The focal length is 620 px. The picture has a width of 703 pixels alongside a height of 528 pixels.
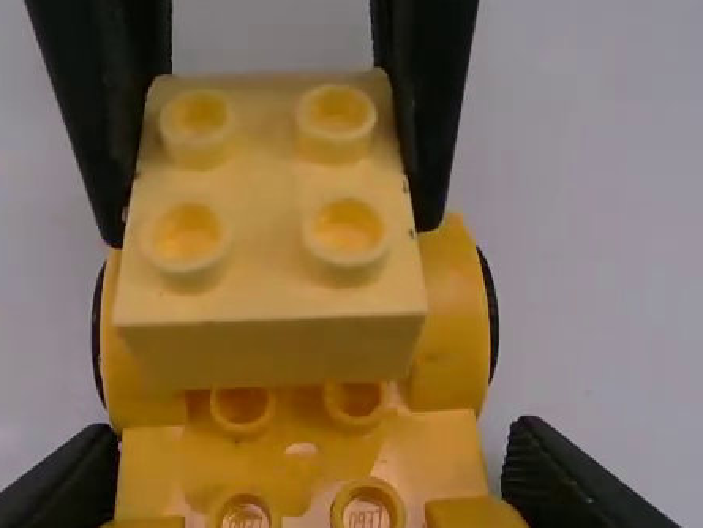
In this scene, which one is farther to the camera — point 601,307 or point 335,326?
point 601,307

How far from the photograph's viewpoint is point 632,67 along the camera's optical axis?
0.543 ft

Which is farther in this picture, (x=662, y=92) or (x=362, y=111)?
(x=662, y=92)

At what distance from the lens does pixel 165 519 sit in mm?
76

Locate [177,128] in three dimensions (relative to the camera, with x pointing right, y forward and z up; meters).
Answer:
(-0.021, 0.072, 0.016)

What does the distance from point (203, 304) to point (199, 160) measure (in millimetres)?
18

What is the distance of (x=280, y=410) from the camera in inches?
3.35

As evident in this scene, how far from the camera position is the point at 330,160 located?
7.2cm

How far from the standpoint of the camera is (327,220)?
6.7 cm

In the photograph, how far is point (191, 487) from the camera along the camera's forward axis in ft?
0.26

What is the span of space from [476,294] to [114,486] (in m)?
0.06

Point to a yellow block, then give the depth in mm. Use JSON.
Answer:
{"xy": [275, 305], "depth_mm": 63}

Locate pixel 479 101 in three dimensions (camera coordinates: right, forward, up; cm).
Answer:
(3.2, 15.4, 4.1)

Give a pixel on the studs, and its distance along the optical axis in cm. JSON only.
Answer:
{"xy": [240, 410], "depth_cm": 8.4}

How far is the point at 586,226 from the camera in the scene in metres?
0.14

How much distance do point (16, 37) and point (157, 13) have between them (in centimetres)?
9.0

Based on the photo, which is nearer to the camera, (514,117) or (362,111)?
(362,111)

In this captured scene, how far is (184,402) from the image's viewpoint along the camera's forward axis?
83 millimetres

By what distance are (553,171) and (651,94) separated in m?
0.04
